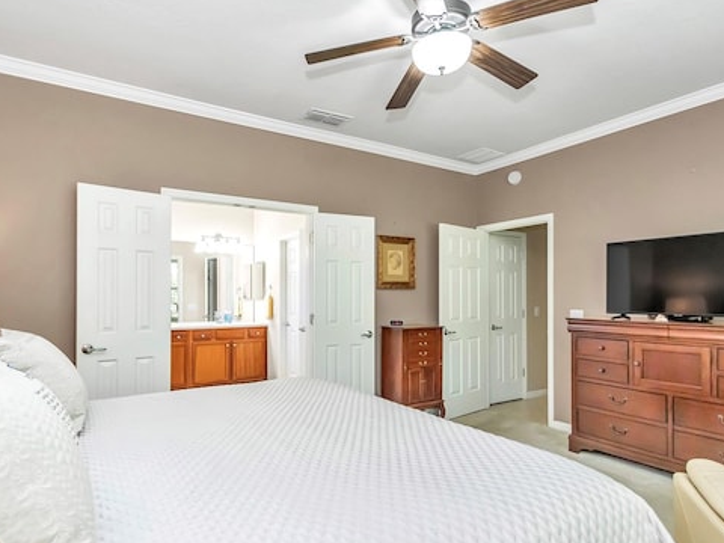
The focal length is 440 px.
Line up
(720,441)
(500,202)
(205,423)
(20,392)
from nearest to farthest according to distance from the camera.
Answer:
(20,392) → (205,423) → (720,441) → (500,202)

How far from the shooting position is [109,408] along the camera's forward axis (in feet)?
6.65

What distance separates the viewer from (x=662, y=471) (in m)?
3.18

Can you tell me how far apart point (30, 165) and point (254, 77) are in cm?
161

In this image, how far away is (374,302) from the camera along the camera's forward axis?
4.35 metres

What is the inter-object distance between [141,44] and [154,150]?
2.77ft

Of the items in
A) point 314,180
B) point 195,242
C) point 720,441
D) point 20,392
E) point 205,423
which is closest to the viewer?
point 20,392

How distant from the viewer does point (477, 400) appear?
488cm

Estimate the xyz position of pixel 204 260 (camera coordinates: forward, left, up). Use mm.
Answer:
(6064, 2226, 151)

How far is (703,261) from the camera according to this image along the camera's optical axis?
3.14 meters

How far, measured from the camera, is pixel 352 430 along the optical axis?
5.55 feet

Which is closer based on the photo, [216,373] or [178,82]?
[178,82]

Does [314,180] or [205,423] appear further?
[314,180]

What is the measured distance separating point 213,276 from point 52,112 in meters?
3.37

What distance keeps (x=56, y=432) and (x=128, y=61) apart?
8.90 feet

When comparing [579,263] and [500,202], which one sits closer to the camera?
[579,263]

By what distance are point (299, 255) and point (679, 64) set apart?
340cm

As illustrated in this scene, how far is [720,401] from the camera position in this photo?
285 centimetres

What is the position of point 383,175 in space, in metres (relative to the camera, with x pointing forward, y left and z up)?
(4.55, -0.21, 0.98)

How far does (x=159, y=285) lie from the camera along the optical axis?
318cm

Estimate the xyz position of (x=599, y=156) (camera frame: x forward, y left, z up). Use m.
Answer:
(4.08, -2.13, 1.03)

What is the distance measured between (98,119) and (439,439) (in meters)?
3.16

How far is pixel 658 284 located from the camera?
336 centimetres
